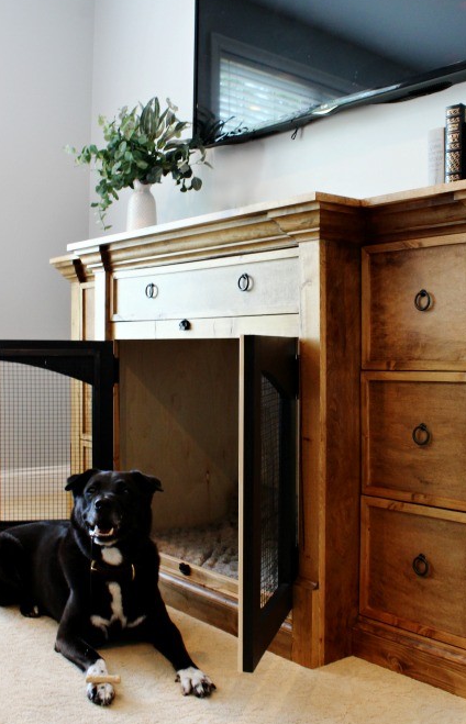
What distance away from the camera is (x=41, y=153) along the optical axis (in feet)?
11.4

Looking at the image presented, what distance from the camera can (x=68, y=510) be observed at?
268cm

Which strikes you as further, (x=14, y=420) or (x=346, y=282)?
(x=14, y=420)

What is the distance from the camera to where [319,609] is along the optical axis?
1.60 meters

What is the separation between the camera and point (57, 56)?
3.51 m

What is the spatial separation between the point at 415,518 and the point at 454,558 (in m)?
0.12

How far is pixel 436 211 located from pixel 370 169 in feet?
2.30

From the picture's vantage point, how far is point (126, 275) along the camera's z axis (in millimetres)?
2328

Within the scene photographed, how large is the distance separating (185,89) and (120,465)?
5.11ft

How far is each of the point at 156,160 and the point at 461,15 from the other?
1138mm

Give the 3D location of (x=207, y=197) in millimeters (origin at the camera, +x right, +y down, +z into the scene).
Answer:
(-100, -640, 2780)

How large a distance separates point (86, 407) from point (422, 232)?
1.45 metres

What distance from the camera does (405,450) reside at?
1610mm

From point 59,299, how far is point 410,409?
238 cm

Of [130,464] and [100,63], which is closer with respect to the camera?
[130,464]

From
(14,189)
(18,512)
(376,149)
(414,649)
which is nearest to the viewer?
(414,649)

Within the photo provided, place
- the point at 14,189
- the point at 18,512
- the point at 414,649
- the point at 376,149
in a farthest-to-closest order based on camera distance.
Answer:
the point at 14,189
the point at 18,512
the point at 376,149
the point at 414,649

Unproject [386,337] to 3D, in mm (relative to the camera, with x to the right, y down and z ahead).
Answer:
(350, -55, 1650)

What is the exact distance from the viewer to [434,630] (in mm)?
1551

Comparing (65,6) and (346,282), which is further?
(65,6)

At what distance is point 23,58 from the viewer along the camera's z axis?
134 inches

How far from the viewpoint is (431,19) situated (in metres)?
1.81

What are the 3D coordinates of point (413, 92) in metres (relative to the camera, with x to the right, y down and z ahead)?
(0.48, -0.71, 1.89)
